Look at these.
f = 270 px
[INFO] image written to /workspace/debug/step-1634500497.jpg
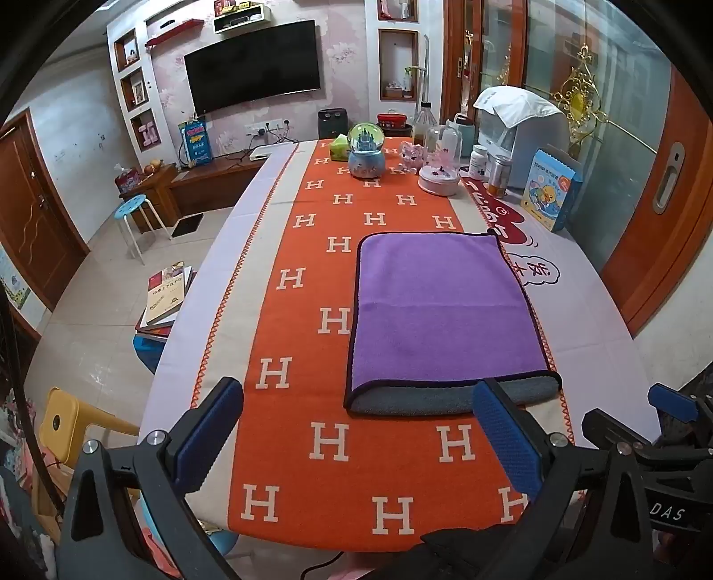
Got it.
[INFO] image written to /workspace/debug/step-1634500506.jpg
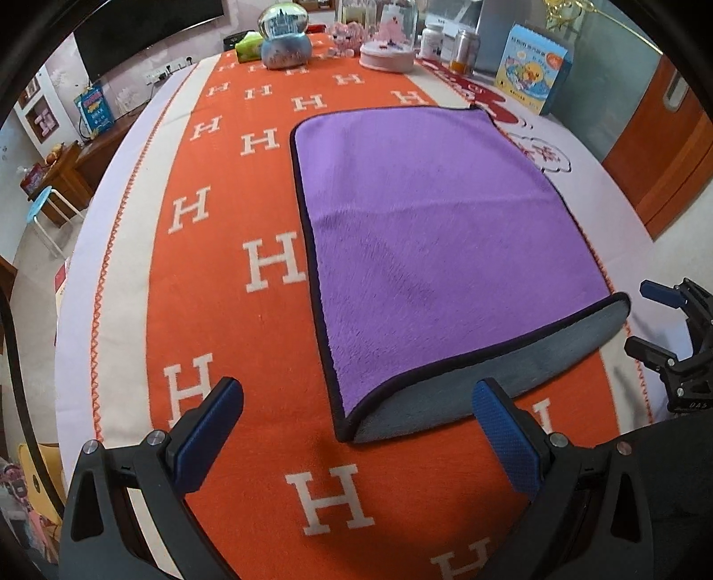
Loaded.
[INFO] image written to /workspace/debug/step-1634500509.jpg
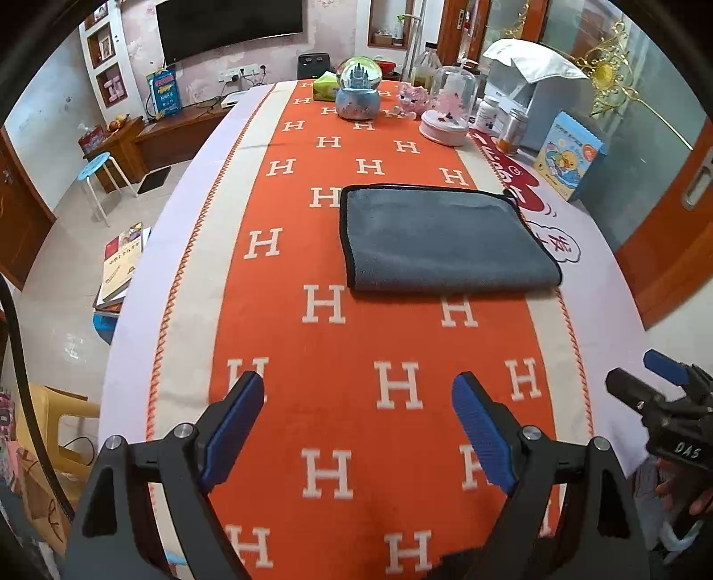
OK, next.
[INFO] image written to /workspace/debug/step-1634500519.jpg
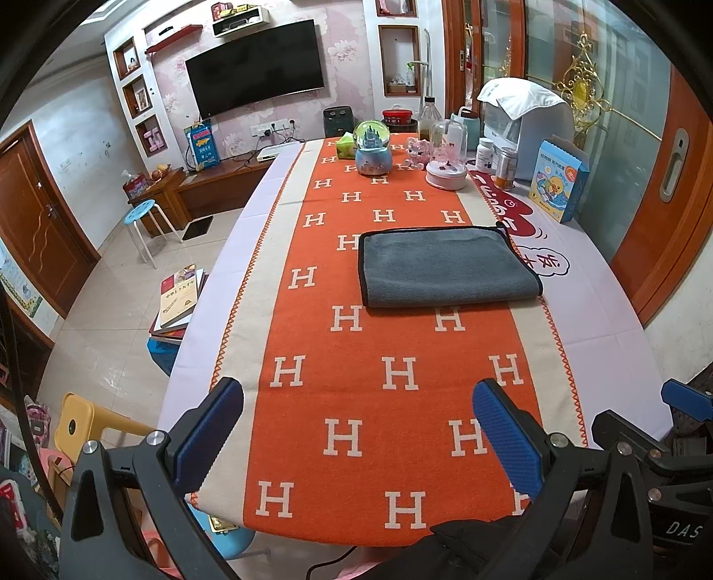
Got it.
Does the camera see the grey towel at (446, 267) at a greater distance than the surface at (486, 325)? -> yes
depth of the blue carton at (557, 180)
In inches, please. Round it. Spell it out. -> nineteen inches
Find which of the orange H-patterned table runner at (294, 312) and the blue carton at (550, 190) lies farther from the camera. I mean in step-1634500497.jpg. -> the blue carton
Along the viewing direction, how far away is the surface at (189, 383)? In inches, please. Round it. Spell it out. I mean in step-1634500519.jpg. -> fourteen inches
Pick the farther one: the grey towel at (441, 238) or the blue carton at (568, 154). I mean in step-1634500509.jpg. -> the blue carton
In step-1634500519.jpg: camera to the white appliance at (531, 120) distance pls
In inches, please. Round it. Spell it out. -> nineteen inches
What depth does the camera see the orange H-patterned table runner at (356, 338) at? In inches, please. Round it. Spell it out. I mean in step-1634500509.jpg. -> eleven inches
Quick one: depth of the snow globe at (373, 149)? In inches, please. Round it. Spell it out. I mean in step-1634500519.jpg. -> twenty-five inches
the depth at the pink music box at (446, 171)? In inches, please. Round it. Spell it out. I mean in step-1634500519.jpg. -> twenty-four inches
